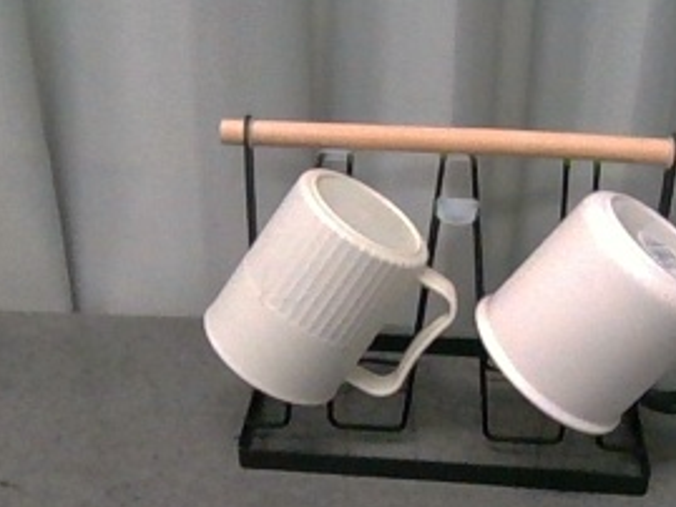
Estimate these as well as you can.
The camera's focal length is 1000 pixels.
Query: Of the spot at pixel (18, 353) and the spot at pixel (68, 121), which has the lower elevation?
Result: The spot at pixel (18, 353)
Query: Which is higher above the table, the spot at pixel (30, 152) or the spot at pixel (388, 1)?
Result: The spot at pixel (388, 1)
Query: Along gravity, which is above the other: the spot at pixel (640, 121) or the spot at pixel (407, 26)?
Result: The spot at pixel (407, 26)
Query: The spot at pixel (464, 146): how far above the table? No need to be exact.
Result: 17 cm
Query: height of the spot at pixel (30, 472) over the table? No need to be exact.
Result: 0 cm
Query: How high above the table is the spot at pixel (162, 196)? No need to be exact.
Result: 9 cm
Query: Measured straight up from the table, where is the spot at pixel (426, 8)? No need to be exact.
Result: 21 cm
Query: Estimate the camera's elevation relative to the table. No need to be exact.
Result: 35 cm
